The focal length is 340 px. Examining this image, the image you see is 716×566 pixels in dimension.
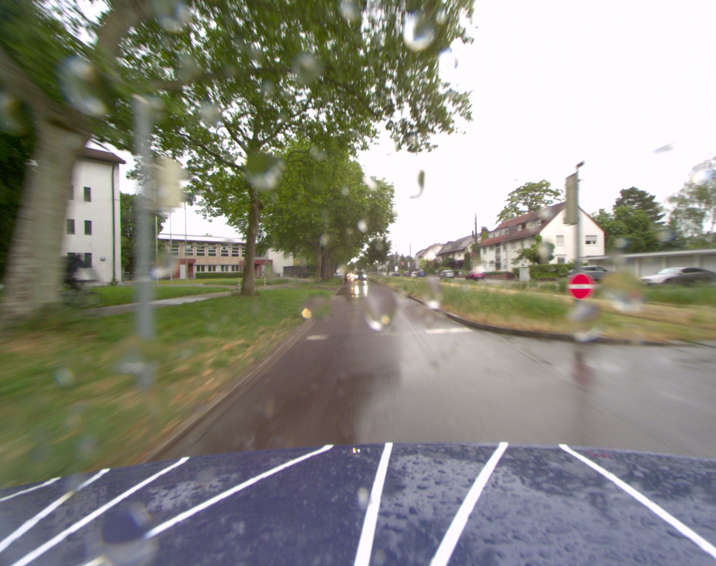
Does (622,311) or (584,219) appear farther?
(584,219)

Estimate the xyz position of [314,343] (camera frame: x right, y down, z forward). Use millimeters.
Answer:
(-1003, 1428, 8314)

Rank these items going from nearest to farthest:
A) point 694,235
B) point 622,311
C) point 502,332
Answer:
point 502,332
point 622,311
point 694,235

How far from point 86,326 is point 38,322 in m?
0.70

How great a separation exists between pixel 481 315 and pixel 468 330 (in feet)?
3.83

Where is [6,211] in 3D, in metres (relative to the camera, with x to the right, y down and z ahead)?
(-11.92, -2.48, 12.78)

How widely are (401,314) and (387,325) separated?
2.45 metres

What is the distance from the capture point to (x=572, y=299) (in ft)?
23.1

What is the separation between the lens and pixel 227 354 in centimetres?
671

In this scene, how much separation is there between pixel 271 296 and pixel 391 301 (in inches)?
255

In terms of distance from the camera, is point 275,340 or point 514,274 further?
point 514,274

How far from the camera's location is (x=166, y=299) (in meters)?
17.3

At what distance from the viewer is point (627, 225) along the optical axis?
6253 centimetres

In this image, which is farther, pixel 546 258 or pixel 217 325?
pixel 546 258

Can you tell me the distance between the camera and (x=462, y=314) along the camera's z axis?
32.7 feet

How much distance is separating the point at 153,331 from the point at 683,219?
53.5 metres

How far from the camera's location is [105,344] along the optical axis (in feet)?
21.6

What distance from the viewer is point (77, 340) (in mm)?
6629

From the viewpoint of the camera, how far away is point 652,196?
69.2m

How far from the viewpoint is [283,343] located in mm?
8341

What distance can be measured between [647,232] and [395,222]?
54.3 metres

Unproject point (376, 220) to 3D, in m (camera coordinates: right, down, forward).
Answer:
(2.22, -7.16, 38.45)

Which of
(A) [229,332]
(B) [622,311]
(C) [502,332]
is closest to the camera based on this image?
(C) [502,332]
